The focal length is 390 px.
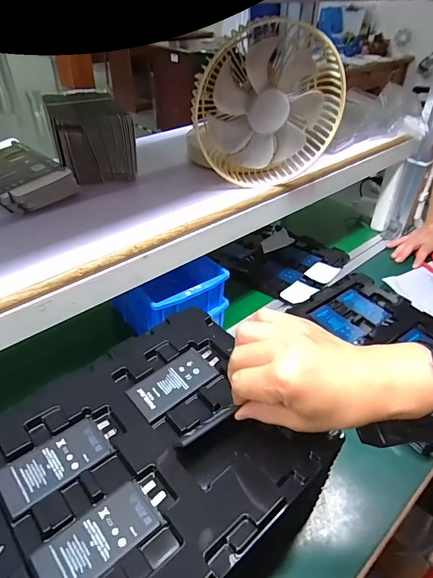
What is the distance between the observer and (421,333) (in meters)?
0.61

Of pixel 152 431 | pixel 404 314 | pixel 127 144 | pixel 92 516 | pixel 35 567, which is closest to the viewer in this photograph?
pixel 35 567

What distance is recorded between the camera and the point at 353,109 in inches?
25.96

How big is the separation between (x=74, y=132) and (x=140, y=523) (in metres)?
0.45

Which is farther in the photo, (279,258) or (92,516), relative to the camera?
(279,258)

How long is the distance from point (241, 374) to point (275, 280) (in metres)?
0.47

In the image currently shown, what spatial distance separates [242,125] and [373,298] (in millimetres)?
377

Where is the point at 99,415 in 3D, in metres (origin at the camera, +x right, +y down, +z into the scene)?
(-0.107, 0.116, 0.357)

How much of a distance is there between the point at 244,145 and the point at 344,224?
54.3cm

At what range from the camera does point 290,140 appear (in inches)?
21.25

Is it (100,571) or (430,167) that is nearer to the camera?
(100,571)

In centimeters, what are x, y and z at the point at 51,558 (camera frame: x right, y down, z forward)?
(-11.2, 18.3, 26.5)

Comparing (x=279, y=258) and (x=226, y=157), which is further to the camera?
(x=279, y=258)

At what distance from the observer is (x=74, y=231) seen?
1.756 feet

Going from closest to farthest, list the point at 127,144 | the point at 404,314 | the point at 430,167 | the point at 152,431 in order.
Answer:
the point at 152,431
the point at 127,144
the point at 404,314
the point at 430,167

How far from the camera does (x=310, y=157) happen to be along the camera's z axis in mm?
552

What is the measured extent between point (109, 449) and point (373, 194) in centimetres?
83.4

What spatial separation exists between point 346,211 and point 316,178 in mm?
413

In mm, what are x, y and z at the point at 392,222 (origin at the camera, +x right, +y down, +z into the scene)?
(397, -151, 876)

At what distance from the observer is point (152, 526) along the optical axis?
0.940 ft

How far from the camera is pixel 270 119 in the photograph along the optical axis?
1.644 feet

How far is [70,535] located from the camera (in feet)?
0.91

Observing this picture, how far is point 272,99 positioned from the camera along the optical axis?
483 mm
